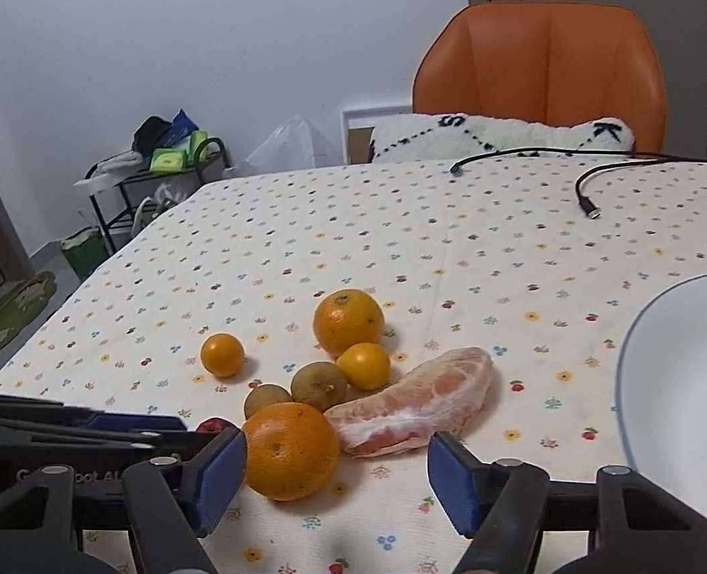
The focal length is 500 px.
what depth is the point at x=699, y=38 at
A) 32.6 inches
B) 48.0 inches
B
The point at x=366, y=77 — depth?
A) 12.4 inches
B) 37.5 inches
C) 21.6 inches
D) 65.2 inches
D
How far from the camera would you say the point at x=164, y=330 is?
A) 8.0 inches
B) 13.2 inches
B
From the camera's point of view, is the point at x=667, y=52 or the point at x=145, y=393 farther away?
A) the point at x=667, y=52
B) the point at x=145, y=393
A
